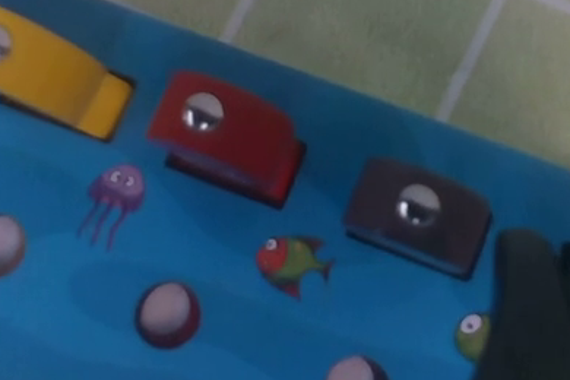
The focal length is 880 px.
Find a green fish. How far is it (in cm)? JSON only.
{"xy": [285, 257], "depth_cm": 17.6}
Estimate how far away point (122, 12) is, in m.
0.185
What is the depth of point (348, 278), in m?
0.174
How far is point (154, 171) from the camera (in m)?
0.179
